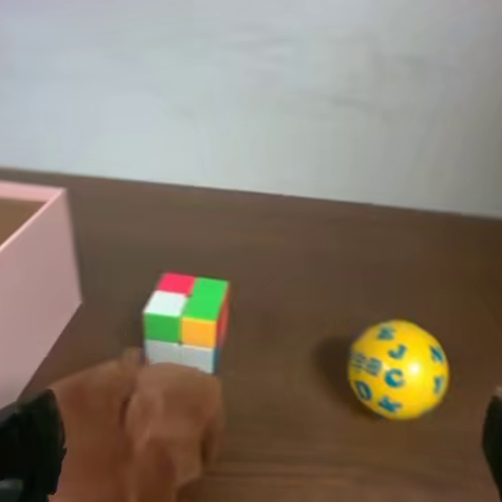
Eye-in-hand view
Input: How big is the sideways gap from the hand to the yellow ball, and which way (cm)? Spell it out.
Output: Right by seven centimetres.
Input: Would lining up on the brown plush mean heading right?
Output: No.
Input: After a 7.8 centimetres push forward along its pointing axis, is the end effector still shy of the yellow ball?
Output: Yes.
Input: What is the depth gap between the gripper fingertips and the brown plush, along the approach direction only (cm)? Spell it out.
Output: Nine centimetres.
